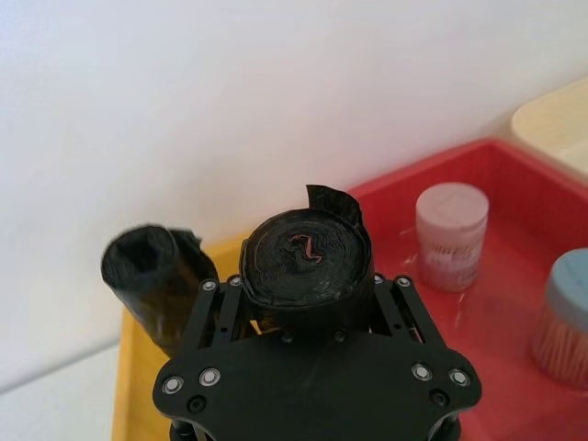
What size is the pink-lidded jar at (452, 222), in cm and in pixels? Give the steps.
True span ≈ 9.4 cm
Edge pixels: (452, 183), (452, 291)
Apparent span = 291 - 183 = 108 px
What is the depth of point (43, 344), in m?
0.317
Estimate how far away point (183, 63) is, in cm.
23.7
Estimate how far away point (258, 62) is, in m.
0.256
